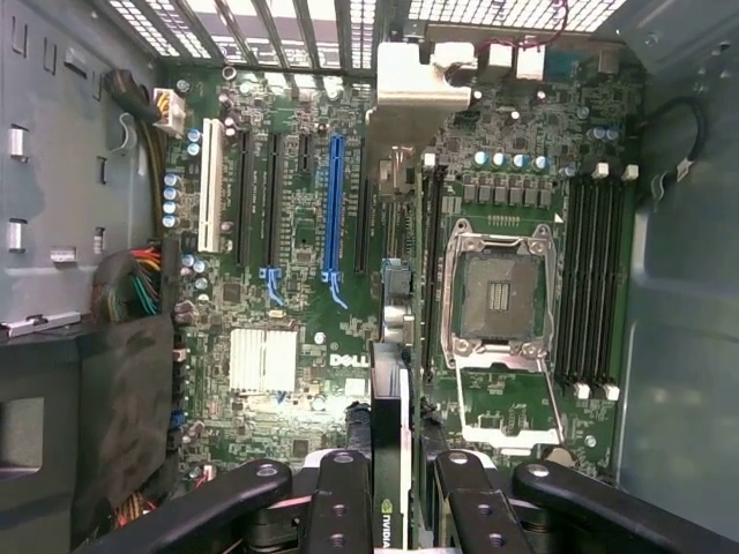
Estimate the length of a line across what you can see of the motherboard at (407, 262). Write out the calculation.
True span ≈ 30.2 cm
Edge pixels: (182, 261), (626, 264)
Apparent span = √((626 − 182)² + (264 − 261)²) = 444 px
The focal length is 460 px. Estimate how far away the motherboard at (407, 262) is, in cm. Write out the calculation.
Depth = focal length × true span ÷ apparent span = 460 × 30.2 ÷ 444 = 31.3 cm
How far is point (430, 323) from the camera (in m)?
0.311
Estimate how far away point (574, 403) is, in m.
0.319
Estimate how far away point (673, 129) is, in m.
0.277
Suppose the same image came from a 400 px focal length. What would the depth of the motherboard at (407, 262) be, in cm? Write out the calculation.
Depth = focal length × true span ÷ apparent span = 400 × 30.2 ÷ 444 = 27.2 cm
